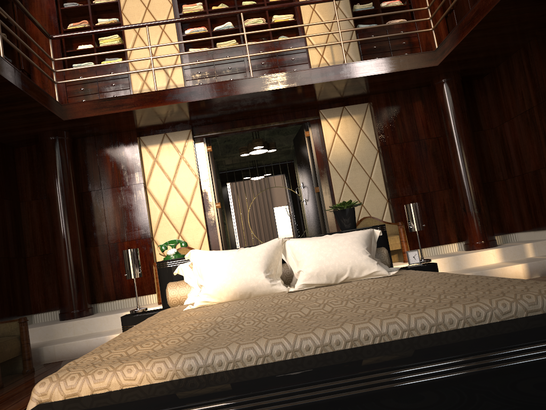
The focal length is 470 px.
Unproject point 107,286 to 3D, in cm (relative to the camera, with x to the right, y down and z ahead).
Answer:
(-178, 88, 510)

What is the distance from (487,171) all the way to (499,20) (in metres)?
1.94

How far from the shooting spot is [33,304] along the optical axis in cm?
505

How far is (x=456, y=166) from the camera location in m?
5.08

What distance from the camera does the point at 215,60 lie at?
479 centimetres

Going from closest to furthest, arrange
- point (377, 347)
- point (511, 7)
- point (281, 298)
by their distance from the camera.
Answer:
point (377, 347) < point (281, 298) < point (511, 7)

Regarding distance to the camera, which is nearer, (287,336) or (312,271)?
(287,336)

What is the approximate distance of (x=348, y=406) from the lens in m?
0.92

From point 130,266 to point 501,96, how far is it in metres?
4.40

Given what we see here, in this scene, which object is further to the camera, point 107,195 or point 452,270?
point 107,195

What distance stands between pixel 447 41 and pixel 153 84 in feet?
10.5

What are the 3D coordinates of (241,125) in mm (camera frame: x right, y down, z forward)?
(-375, -942, 5589)

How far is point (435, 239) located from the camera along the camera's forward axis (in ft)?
17.4

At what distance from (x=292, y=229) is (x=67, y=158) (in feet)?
11.5

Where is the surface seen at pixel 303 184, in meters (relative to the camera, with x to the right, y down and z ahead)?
(0.40, -0.27, 6.15)

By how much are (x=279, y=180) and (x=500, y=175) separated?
10.4 ft

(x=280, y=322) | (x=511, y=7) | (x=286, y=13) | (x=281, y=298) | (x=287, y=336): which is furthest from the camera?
(x=286, y=13)

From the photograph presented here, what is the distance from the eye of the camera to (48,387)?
1.14 meters

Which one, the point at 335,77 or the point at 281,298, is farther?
the point at 335,77

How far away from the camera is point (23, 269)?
5.00 meters

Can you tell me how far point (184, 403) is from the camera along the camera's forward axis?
927 millimetres

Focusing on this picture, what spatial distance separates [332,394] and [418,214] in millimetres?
2276

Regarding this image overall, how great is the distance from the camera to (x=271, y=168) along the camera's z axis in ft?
24.1
